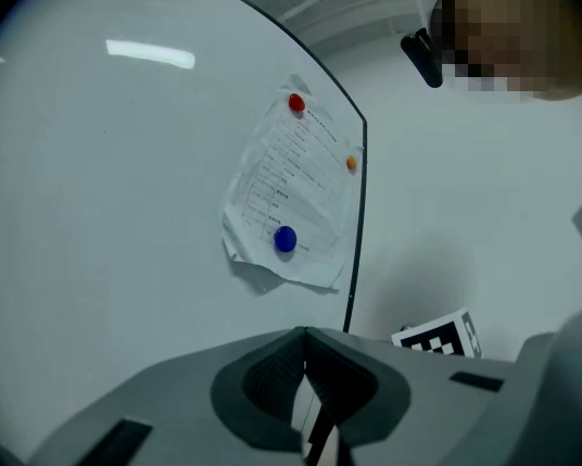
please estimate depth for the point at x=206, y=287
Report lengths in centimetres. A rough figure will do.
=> 13 centimetres
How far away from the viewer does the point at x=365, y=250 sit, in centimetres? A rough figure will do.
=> 37 centimetres
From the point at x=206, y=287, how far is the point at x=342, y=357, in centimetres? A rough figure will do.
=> 12 centimetres
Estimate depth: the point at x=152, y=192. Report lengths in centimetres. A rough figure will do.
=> 11 centimetres
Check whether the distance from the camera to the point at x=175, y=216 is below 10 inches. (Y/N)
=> Y
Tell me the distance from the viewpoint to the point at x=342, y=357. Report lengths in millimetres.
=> 65 millimetres
